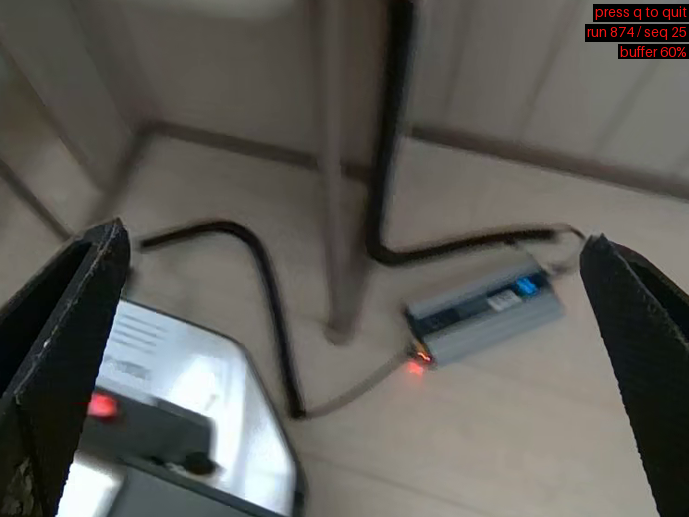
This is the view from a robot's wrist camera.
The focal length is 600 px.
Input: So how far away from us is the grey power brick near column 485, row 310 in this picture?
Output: 93.5 centimetres
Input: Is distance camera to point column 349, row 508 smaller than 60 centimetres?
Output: no
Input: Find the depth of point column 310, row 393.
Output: 91.8 centimetres
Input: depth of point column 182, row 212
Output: 106.8 centimetres
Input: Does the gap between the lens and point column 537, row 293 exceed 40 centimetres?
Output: yes
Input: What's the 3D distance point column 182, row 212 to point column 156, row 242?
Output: 7.4 centimetres
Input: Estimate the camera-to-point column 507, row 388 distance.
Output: 90.8 centimetres
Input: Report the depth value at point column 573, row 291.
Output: 97.1 centimetres
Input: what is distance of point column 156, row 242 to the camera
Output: 104.1 centimetres
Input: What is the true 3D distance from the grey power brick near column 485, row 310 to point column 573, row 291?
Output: 15.4 centimetres
